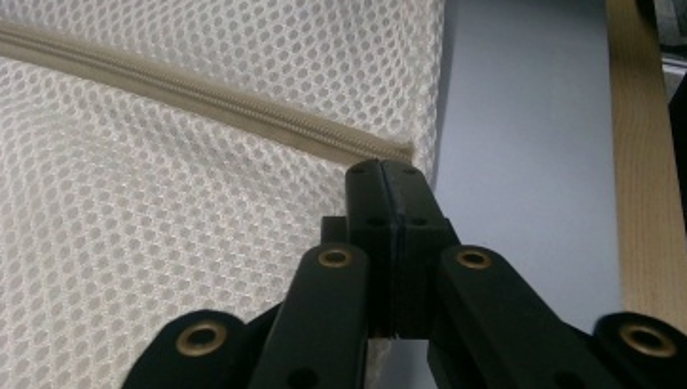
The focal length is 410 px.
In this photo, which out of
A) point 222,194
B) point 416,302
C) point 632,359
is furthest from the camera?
point 222,194

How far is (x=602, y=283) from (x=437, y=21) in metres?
0.10

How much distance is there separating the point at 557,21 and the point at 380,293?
0.452 feet

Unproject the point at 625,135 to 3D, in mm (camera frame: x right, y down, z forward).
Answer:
(95, -20, 137)

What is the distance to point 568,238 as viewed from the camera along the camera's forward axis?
4.33 inches

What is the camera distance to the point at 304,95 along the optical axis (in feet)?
0.45

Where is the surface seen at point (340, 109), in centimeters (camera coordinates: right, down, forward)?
(-0.1, -2.6, 12.9)

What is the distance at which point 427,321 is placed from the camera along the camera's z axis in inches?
3.20

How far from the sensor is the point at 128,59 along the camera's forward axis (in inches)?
5.64

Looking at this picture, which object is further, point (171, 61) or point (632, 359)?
point (171, 61)

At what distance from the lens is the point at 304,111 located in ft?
0.43

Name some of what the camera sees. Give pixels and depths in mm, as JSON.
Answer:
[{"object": "zipper", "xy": [188, 88], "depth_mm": 139}]

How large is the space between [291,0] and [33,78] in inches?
3.71

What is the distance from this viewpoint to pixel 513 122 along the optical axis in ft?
0.43

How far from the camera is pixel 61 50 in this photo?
0.486 ft

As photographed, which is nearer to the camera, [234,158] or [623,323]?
[623,323]

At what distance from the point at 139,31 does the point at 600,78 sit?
164mm

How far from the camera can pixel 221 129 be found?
0.13 meters
